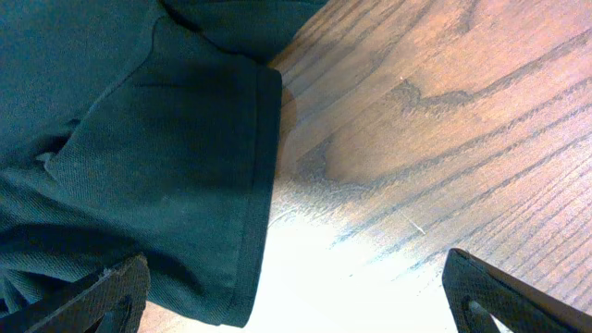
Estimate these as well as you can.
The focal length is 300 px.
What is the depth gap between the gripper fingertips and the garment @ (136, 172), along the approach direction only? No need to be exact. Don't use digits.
seventy-four millimetres
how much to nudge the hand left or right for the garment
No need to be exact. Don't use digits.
eighty-six millimetres to the left
